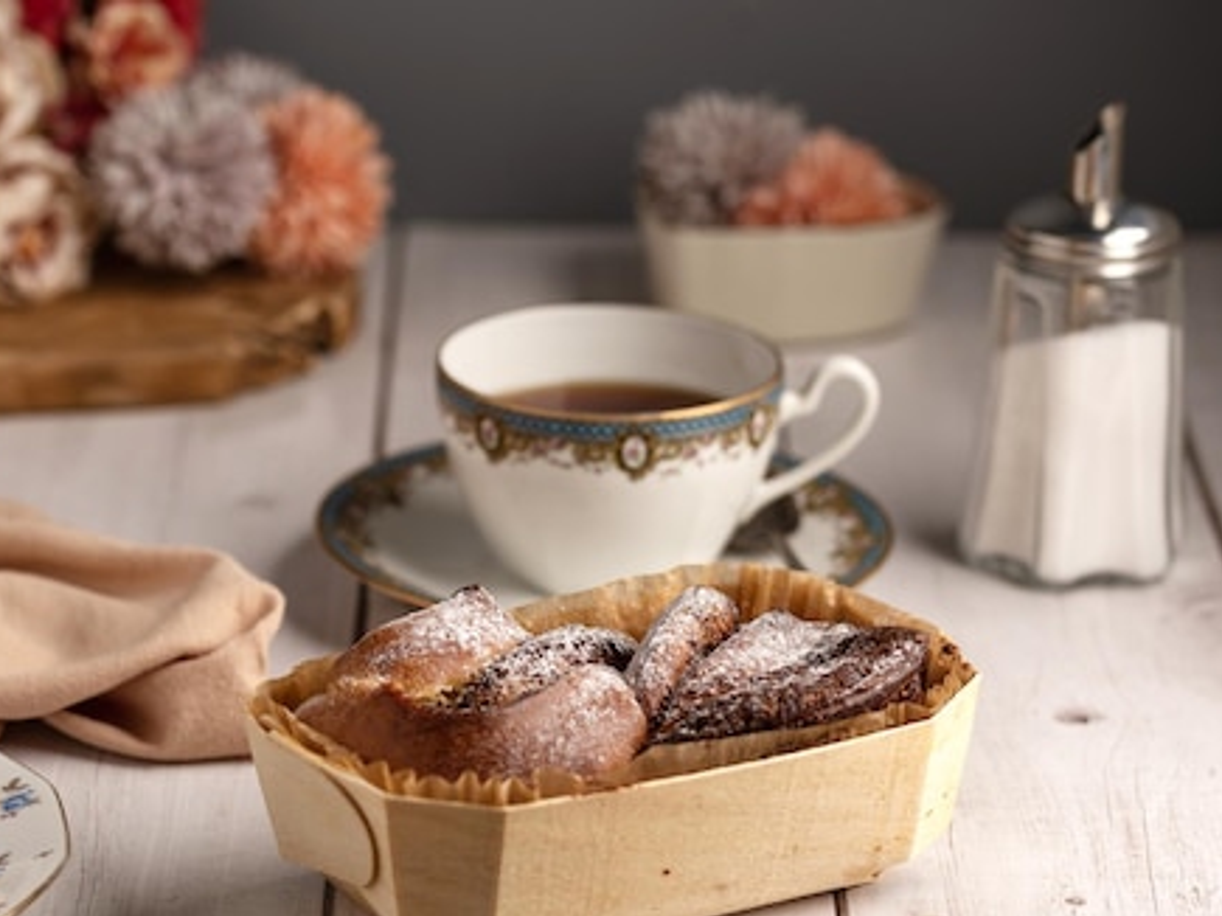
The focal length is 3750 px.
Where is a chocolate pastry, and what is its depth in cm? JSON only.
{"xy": [793, 678], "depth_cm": 83.8}
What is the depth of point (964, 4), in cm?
129.8
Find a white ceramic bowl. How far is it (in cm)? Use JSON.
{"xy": [799, 271], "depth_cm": 119.4}
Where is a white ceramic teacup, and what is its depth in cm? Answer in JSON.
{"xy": [625, 434], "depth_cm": 96.4}
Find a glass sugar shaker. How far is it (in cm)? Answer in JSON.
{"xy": [1082, 386], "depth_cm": 100.0}
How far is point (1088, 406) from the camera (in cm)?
100.1
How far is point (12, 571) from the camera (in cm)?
99.7
